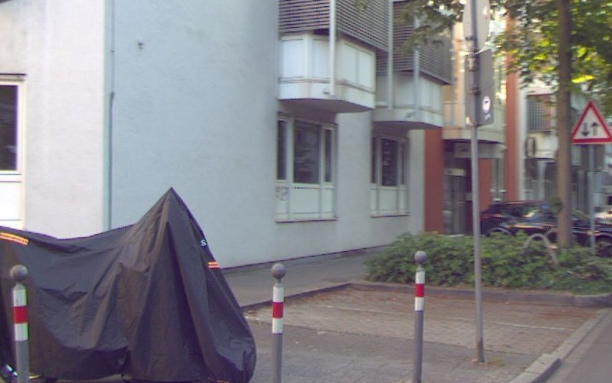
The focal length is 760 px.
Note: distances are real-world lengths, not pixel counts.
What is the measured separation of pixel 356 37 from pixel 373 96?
1.53 metres

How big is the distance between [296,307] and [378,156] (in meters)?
13.6

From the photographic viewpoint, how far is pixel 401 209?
70.6 ft

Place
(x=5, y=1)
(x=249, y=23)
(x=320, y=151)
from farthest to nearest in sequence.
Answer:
(x=320, y=151) > (x=249, y=23) > (x=5, y=1)

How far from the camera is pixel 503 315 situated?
9.77 m

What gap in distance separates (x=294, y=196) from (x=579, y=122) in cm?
619

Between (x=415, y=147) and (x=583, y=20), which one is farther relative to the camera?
(x=415, y=147)

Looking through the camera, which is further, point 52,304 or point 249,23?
point 249,23

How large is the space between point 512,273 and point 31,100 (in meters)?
7.63

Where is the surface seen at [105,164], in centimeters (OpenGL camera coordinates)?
(-285, 37, -1116)

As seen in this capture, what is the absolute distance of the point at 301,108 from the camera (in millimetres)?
16368

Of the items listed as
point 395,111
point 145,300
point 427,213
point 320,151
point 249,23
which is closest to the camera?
point 145,300

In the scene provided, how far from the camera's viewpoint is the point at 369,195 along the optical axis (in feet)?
64.8

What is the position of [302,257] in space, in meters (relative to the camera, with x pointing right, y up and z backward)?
(-0.03, -1.36, -16.47)

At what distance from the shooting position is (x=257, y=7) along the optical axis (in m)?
14.8

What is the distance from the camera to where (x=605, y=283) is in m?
11.7

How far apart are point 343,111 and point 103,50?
7.94 m

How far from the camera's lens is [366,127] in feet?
63.5

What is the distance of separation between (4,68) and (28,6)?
91 centimetres

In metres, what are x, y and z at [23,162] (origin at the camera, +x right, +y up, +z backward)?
(-3.92, 0.40, -10.98)

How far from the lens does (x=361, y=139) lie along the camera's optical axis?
1905 centimetres

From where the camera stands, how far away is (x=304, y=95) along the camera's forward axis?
15.6 metres

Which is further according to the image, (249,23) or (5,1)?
(249,23)
